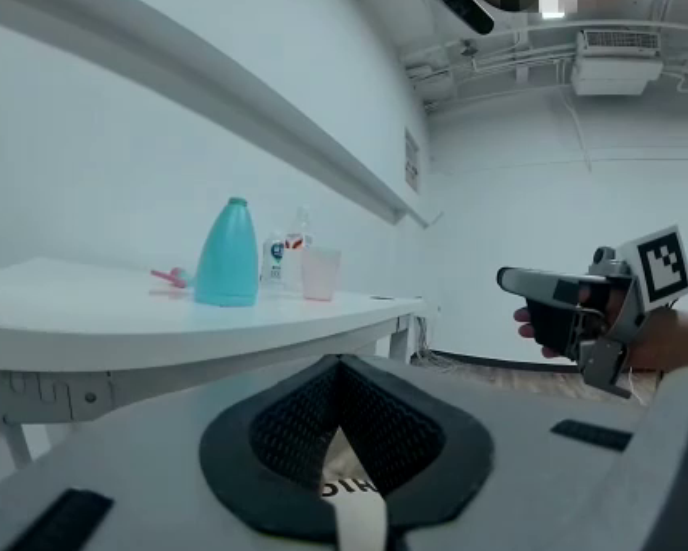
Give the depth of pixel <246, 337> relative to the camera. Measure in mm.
In camera coordinates, pixel <246, 337> has a depth of 203 millimeters.
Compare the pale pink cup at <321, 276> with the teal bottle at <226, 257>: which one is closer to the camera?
Out of the pale pink cup at <321, 276> and the teal bottle at <226, 257>, closest to the camera is the teal bottle.
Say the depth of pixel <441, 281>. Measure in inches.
The camera is separated from pixel <441, 281> by 103.3 inches.
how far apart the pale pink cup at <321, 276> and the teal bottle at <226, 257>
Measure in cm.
A straight line from the pale pink cup at <321, 276> to the teal bottle at <226, 257> would be 20.1 centimeters long.
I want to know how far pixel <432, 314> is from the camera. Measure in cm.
Pixel <432, 314> has a depth from the camera of 255.7 centimeters.
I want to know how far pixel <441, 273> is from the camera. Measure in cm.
From the lens, pixel <441, 273> is about 262.5 centimeters away.
